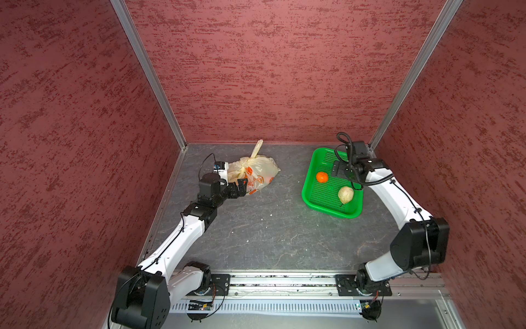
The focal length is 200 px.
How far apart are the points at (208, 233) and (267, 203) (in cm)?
30.1
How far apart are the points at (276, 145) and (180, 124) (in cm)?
57.8
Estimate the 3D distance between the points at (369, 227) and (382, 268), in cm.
35.5
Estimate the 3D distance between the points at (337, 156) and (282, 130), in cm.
53.0
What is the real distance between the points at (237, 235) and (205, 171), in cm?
41.2
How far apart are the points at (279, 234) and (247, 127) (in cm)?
63.2
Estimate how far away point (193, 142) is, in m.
1.26
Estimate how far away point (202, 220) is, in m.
0.57
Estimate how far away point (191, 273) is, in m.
0.60
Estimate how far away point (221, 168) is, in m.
0.72
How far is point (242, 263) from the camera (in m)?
0.81
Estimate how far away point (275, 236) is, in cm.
87.7
